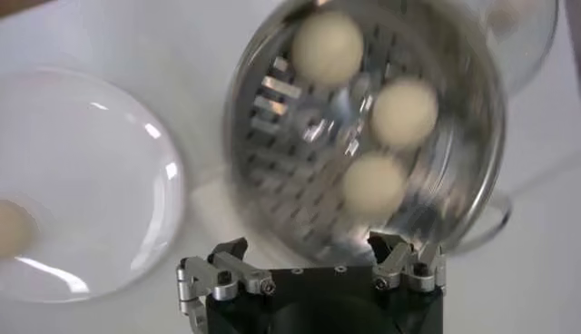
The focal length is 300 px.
Compared with point (136, 99), is the steamer at (272, 127) farther from the camera?
[A] No
[B] Yes
[A] No

Give me the direct distance from the steamer at (272, 127) to point (136, 99).
[A] 0.541 m
[B] 0.338 m
[C] 0.866 m
[D] 0.211 m
[D] 0.211 m

depth of point (391, 116)
[A] 0.079 m
[B] 0.335 m
[C] 0.163 m
[D] 0.039 m
[B] 0.335 m

depth from camera for point (464, 97)
[A] 0.173 m
[B] 0.354 m
[C] 0.041 m
[D] 0.085 m
[B] 0.354 m

From the camera's point of view, which is nearer: point (500, 230) or point (149, 24)?
[A] point (500, 230)
[B] point (149, 24)
[B] point (149, 24)

Please tell me the depth of point (474, 62) as seen from the camera.
[A] 0.323 m
[B] 0.461 m
[A] 0.323 m

Give the depth of point (412, 36) relative to the camera.
[A] 0.346 m
[B] 2.227 m
[C] 0.644 m
[D] 1.197 m
[A] 0.346 m

